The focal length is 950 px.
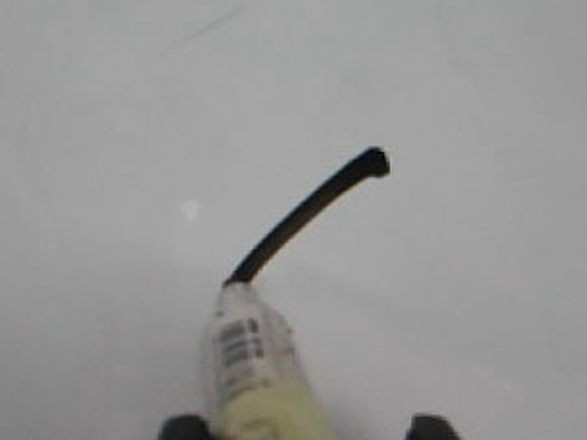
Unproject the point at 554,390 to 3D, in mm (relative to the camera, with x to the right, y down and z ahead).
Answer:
(46, 30, 167)

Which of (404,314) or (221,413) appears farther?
(404,314)

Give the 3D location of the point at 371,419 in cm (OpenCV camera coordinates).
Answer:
(1.4, 3.6, 17.1)

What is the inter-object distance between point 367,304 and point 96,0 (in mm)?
86

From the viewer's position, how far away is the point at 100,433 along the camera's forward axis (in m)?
0.182

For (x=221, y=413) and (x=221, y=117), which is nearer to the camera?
(x=221, y=413)

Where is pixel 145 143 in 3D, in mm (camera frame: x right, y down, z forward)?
(-30, -15, 192)

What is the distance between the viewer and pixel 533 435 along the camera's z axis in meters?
0.166

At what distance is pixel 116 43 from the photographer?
0.198 meters

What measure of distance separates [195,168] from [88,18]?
0.041 metres

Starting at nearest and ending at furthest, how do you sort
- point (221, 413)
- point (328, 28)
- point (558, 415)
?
point (221, 413)
point (558, 415)
point (328, 28)

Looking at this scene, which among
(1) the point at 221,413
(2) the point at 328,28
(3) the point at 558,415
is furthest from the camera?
(2) the point at 328,28

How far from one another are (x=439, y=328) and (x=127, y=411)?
6.1cm

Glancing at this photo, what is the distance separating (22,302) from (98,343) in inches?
0.71

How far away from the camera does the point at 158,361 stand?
183mm

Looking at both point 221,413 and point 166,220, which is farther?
point 166,220

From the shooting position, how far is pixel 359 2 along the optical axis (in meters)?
0.190

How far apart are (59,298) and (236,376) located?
7.4 centimetres

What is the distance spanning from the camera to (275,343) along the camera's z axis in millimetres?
140

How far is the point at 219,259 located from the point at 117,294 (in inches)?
0.84

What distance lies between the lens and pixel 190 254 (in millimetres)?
186

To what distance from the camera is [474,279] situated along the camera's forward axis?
174mm

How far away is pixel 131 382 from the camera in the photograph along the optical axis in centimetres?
18.3
